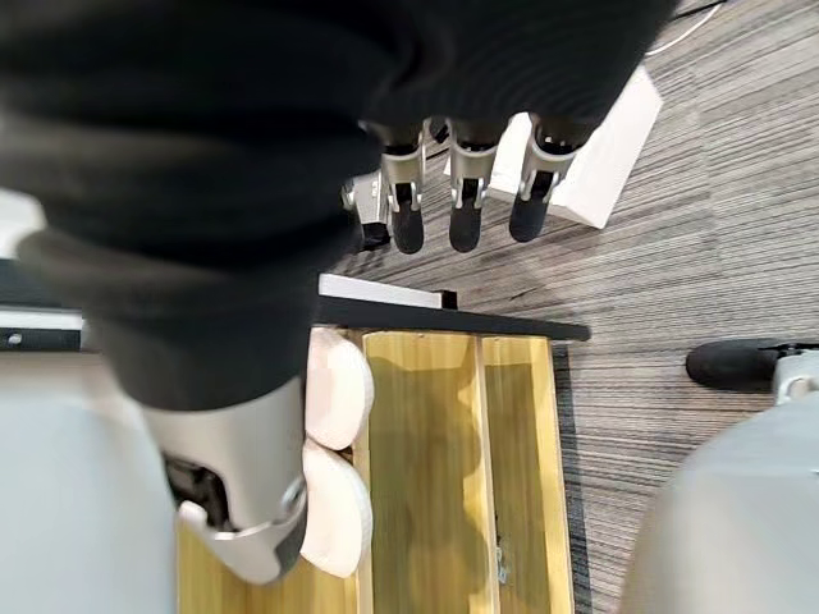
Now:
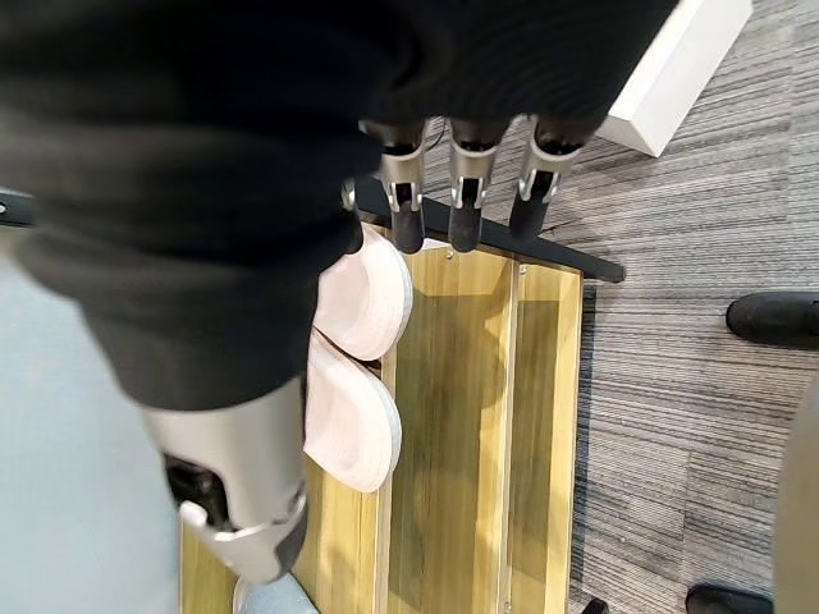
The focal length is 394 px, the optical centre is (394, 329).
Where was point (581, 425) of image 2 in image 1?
[572, 482]
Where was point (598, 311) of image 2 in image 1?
[572, 368]
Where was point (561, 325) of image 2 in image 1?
[536, 386]
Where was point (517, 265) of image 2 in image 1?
[480, 340]
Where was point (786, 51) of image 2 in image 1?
[696, 133]
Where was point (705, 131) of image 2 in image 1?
[639, 204]
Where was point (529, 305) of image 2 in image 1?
[505, 369]
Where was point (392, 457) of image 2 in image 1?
[364, 539]
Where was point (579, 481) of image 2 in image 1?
[578, 541]
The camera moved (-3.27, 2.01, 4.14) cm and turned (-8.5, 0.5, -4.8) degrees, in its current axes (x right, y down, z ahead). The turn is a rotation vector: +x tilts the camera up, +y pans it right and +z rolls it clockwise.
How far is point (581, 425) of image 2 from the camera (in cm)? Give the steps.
Match in image 1: (572, 482)
Lens distortion: small
Corrected for the turn = (572, 482) rotated by (8.5, -0.5, 4.8) degrees = (549, 431)
Shift in x = 549 - 581 = -32 px
Pixels from centre = 549 - 394 = 155 px
Depth = (focal length * move right - pixels from centre * move ahead) / shift = (394 * (-3.27) - 155 * 4.14) / (-32) = (-1288.38 - 641.7) / (-32) = -1930.08 / (-32) = 60.3 cm
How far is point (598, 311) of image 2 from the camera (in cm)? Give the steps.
Match in image 1: (572, 368)
Lens distortion: small
Corrected for the turn = (572, 368) rotated by (8.5, -0.5, 4.8) degrees = (565, 324)
Shift in x = 565 - 598 = -33 px
Pixels from centre = 565 - 394 = 171 px
Depth = (focal length * move right - pixels from centre * move ahead) / shift = (394 * (-3.27) - 171 * 4.14) / (-33) = (-1288.38 - 707.94) / (-33) = -1996.32 / (-33) = 60.5 cm
